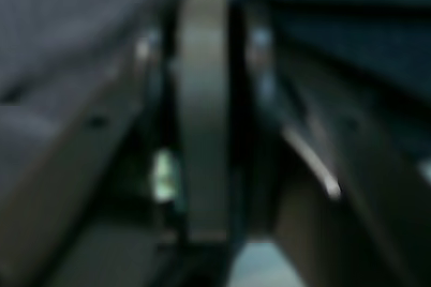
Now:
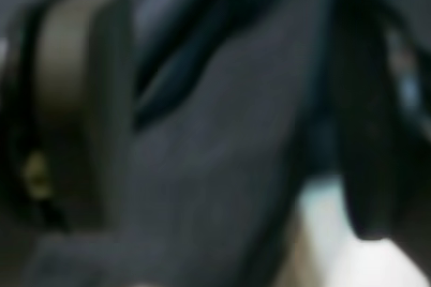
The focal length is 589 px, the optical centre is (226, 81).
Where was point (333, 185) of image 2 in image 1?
hidden
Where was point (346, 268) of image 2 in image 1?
hidden
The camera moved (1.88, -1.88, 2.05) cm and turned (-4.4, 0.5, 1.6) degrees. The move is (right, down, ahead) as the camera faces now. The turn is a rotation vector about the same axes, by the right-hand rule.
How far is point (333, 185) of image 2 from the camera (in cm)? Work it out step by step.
Same point in image 1: hidden, so can't triangulate
Estimated depth: about 15.9 cm
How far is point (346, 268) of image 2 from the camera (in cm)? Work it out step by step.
Same point in image 1: hidden, so can't triangulate
Estimated depth: about 15.2 cm
